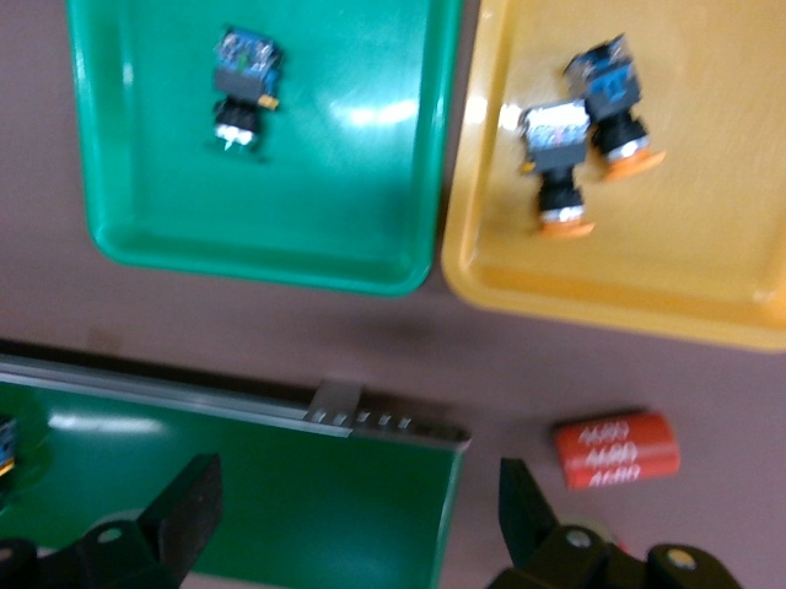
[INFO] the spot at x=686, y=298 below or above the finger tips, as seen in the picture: Above.
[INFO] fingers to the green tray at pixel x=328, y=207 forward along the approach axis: 19.9 centimeters.
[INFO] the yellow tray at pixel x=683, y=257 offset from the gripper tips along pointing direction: 18.0 centimeters.
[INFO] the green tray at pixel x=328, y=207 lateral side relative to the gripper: Left.
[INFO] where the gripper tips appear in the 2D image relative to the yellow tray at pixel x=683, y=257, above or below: Below.
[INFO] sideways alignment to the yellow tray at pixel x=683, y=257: 21.8 centimeters right.
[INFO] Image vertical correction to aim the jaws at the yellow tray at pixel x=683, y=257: Up.
